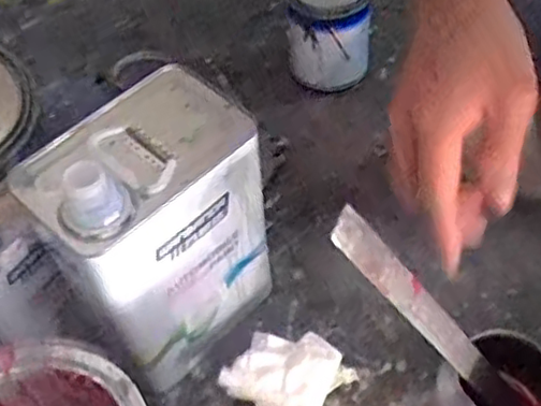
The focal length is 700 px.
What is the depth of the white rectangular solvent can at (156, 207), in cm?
59.9
